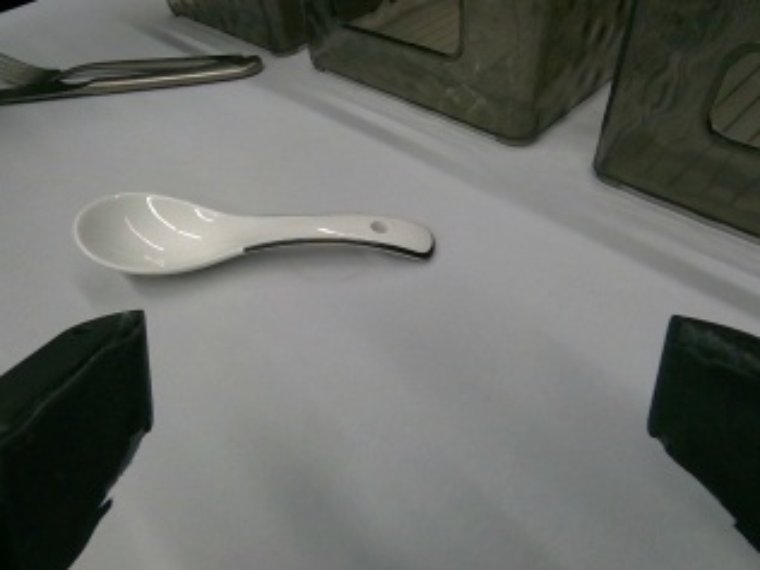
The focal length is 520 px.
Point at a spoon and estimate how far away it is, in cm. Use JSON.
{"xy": [145, 234], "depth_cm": 20.8}
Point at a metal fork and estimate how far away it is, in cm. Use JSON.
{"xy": [18, 73], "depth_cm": 35.9}
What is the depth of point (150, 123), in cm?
29.1
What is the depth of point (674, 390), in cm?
7.7
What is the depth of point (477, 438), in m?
0.141
